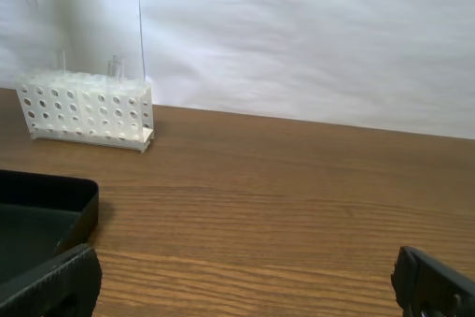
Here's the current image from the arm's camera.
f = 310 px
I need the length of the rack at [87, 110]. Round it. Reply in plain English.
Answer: The estimate for the length of the rack at [87, 110] is 19 centimetres.
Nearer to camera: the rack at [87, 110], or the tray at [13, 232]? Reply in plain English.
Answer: The nearer to the camera, of the rack at [87, 110] and the tray at [13, 232], is the tray.
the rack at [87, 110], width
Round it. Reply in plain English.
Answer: Measured across, the rack at [87, 110] comes to 10 centimetres.
